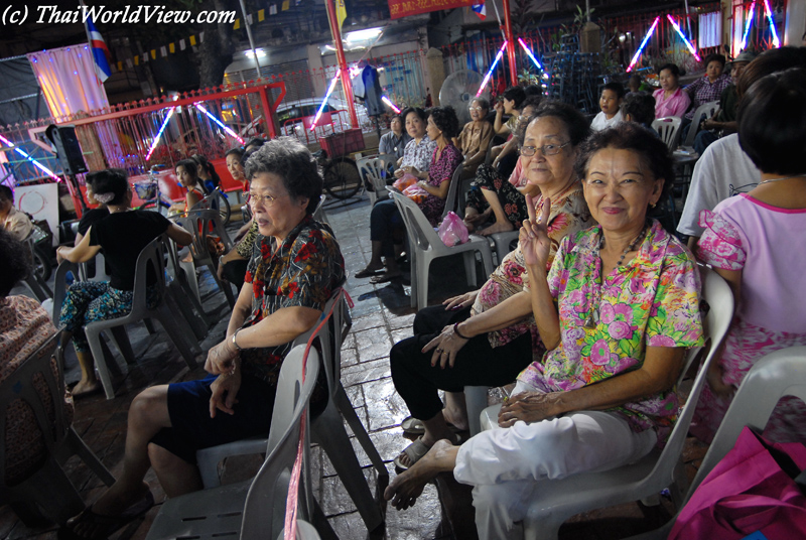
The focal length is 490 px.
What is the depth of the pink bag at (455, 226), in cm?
340.2
